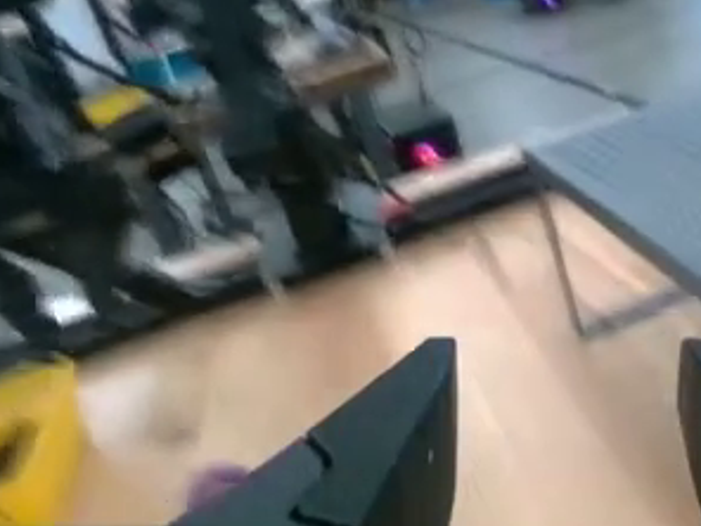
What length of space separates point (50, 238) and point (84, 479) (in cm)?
19.1

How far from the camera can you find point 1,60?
44.8 cm

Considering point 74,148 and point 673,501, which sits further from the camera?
point 74,148

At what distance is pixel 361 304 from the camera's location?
0.665 m

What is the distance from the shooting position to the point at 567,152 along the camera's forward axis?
429 millimetres

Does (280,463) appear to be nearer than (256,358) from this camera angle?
Yes

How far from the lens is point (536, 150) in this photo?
0.451m

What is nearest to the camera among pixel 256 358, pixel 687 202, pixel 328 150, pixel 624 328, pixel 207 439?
pixel 687 202

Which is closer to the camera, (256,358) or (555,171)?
(555,171)

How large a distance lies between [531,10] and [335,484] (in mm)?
6206

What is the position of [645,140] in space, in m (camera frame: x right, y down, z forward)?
(0.163, -0.068, 0.403)

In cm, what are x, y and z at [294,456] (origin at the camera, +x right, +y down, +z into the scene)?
(-0.5, 1.8, 7.3)

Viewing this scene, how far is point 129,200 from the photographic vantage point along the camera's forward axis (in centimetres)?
46.5

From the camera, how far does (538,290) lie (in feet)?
1.903

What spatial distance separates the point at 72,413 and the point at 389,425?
56.3cm

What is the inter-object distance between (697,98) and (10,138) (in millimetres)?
386

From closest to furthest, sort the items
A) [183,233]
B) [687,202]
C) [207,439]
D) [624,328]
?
[687,202] → [624,328] → [207,439] → [183,233]

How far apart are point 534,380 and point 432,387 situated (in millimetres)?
409

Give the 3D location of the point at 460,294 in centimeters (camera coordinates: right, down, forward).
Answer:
(9.0, 2.6, 61.9)

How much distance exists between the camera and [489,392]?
1.581 ft

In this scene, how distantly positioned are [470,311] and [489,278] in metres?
0.051

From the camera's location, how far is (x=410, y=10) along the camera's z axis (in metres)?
5.689

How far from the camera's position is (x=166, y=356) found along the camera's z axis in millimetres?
707
